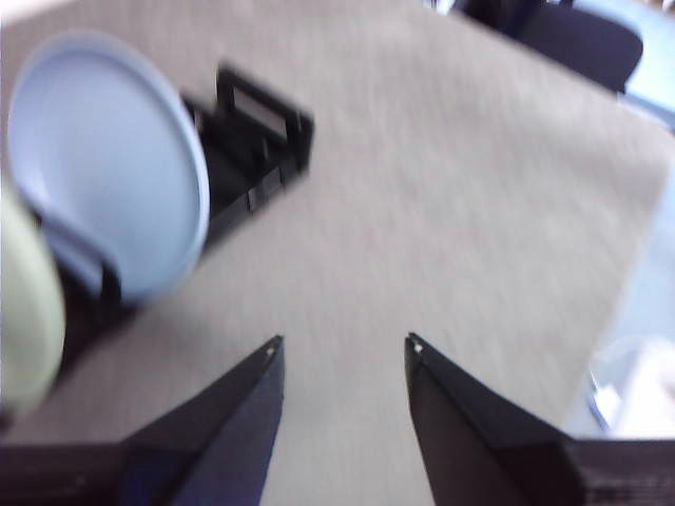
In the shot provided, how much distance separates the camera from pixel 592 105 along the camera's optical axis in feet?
2.24

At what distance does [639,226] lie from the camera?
567 mm

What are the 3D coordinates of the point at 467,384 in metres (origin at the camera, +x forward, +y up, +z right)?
(0.101, -0.027, 0.026)

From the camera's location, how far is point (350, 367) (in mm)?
412

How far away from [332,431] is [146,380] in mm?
153

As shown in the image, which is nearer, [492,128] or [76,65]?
[76,65]

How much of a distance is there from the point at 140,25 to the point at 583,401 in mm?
668

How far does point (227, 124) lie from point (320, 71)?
0.635 ft

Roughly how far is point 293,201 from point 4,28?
42.3 centimetres

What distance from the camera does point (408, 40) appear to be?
70.1cm

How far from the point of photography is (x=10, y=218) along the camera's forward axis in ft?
0.81

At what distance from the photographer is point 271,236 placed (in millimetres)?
472

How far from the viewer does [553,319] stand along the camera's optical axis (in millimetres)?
474

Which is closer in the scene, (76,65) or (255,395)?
(255,395)

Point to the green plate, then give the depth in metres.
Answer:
(23,306), 0.306 metres

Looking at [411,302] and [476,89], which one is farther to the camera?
[476,89]

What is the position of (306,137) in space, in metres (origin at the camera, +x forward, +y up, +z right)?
(0.474, 0.115, -0.039)

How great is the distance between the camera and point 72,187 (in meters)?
0.39
